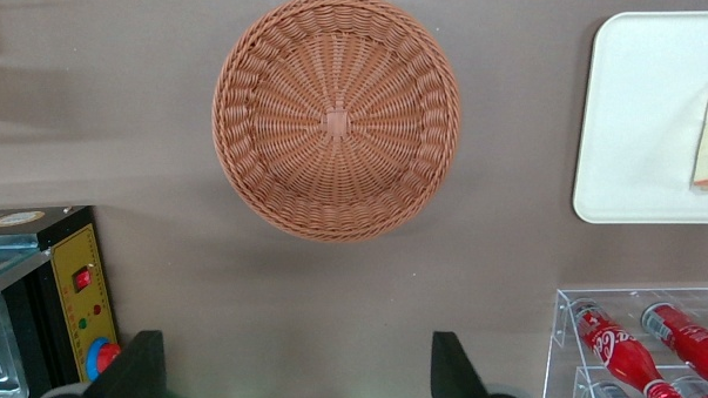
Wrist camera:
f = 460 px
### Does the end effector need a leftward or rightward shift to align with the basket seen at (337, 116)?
right

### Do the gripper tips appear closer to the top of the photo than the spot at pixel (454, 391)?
Yes.

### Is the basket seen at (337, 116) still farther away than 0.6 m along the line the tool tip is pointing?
No.

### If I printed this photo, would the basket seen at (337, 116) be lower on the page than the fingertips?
No.

